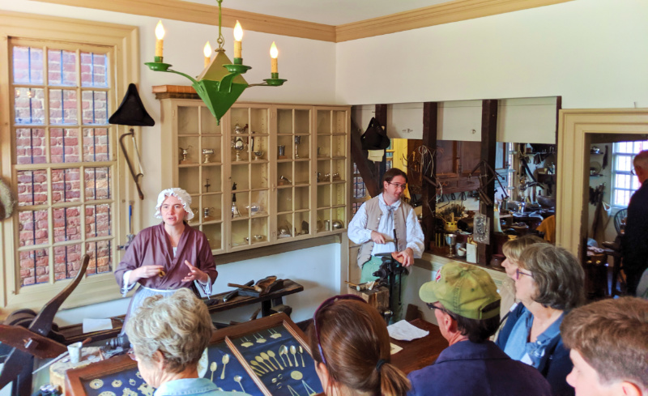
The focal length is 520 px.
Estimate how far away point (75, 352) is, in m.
3.277
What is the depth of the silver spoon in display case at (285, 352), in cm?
287.5
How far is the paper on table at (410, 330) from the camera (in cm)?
325.0
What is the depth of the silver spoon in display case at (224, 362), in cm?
275.2
